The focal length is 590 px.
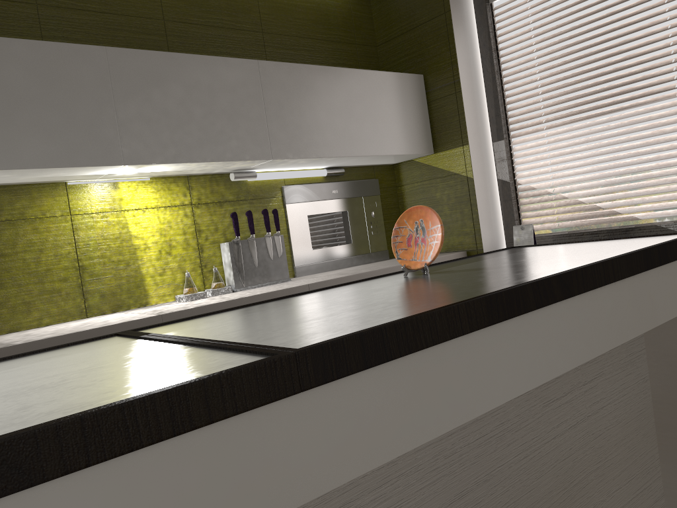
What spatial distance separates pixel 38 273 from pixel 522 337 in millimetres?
1874

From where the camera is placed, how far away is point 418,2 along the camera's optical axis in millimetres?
3167

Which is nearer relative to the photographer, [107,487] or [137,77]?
[107,487]

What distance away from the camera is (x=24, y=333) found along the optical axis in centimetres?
207

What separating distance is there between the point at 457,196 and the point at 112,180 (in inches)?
68.0

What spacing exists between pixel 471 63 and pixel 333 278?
1.44 m

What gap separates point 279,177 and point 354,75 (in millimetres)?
619

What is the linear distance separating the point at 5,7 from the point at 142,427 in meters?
2.21

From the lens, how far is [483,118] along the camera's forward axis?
313 centimetres

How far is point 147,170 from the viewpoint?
2.34 meters

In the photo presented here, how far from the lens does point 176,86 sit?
2274 mm

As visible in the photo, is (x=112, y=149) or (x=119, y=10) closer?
(x=112, y=149)

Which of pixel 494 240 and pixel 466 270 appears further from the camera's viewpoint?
pixel 494 240

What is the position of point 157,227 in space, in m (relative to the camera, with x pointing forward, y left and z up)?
(2.53, 0.78, 0.12)

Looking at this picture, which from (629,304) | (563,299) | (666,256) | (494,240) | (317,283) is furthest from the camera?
(494,240)

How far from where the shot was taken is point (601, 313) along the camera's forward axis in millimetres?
1271

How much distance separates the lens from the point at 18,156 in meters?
1.91

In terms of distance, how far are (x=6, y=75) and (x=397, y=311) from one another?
5.35 feet

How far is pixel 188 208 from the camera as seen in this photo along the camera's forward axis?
2.63 m

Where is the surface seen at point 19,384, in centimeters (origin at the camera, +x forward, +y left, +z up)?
(83, 45, -19)

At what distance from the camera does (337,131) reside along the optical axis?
278 cm

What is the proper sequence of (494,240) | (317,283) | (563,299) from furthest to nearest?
(494,240) → (317,283) → (563,299)

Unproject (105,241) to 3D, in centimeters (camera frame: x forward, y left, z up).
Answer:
(239, 95, 5)
